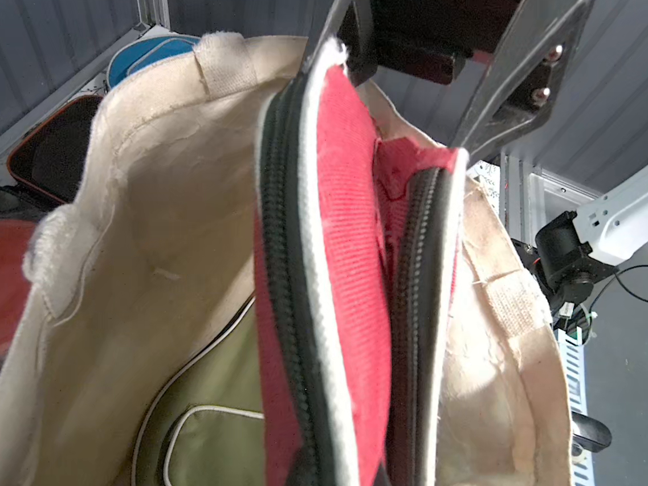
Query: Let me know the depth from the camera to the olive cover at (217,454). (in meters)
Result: about 0.346 m
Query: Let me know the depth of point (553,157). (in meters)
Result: about 0.735 m
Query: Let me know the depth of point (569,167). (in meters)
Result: about 0.738 m
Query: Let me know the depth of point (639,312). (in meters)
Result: about 0.608 m
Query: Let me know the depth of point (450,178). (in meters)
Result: about 0.113 m
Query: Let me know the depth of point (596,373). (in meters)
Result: about 0.530 m
